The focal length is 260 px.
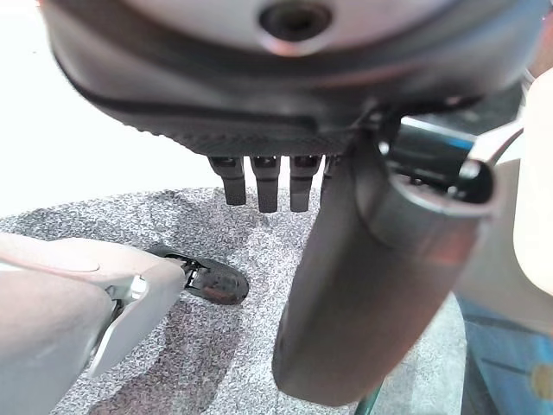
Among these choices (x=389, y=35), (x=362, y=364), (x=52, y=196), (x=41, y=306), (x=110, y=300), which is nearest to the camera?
(x=389, y=35)

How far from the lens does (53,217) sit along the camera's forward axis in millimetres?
405

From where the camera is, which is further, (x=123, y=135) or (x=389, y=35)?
(x=123, y=135)

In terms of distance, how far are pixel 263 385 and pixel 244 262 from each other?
223mm

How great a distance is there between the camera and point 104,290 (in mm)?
171

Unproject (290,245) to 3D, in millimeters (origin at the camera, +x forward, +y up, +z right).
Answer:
(515, -52, 3)

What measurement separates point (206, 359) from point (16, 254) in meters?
0.374

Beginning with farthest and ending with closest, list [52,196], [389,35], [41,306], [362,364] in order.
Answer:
[52,196]
[41,306]
[362,364]
[389,35]

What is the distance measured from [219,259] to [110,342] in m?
0.306

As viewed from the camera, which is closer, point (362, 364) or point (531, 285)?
point (362, 364)

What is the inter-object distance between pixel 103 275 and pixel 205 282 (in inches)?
10.45

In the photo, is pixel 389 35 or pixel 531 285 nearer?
pixel 389 35

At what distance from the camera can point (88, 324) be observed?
14.9 cm

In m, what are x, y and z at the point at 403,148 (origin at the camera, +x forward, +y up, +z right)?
(0.051, 0.014, 0.022)

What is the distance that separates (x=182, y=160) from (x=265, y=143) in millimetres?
451

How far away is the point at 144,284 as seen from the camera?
0.680 ft

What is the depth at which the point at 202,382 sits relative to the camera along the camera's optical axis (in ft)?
1.451

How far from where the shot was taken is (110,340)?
0.165m

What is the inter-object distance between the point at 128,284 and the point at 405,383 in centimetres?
60.0

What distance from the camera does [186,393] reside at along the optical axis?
1.420 ft

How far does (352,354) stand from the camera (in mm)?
65

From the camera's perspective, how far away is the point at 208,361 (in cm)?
44.8

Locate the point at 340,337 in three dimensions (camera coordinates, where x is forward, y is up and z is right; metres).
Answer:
(0.062, -0.028, 0.012)
